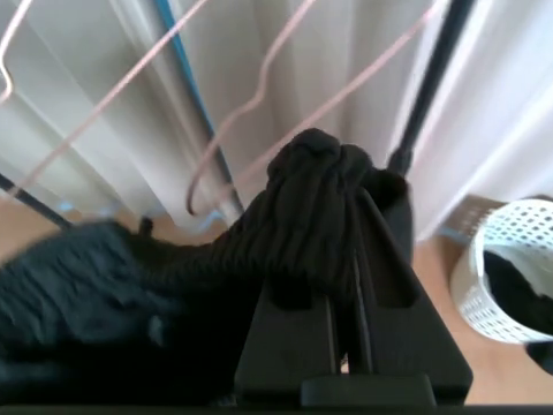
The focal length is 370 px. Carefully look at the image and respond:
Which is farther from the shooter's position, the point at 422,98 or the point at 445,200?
the point at 445,200

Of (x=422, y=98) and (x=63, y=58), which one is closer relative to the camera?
(x=422, y=98)

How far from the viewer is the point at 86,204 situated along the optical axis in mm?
1419

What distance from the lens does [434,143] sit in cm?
86.5

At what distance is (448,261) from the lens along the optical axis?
1.29 metres

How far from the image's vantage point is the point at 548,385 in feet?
3.59

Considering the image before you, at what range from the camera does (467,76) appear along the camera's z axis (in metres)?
0.66

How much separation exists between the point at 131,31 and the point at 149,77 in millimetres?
120

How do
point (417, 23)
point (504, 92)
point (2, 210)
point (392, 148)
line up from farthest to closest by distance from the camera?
point (2, 210), point (392, 148), point (504, 92), point (417, 23)

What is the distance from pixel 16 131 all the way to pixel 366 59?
3.044 feet

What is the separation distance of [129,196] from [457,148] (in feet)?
3.37

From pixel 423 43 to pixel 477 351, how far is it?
103.6cm

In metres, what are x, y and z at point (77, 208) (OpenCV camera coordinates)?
(-0.729, 0.002, 1.418)

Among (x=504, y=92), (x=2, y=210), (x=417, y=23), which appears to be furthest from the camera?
(x=2, y=210)

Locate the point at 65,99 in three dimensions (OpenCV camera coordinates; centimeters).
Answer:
(-46.7, -23.9, 85.2)

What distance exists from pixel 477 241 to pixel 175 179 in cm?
85.9

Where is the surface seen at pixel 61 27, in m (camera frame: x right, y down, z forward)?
(-0.347, -0.293, 0.622)

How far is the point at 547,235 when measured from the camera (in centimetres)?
111.2

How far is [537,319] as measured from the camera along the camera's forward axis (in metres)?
1.00

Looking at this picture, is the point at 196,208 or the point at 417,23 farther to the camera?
the point at 196,208

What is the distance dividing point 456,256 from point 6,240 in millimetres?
1705

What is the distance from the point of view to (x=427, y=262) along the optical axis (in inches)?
51.02

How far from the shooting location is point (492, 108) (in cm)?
67.1
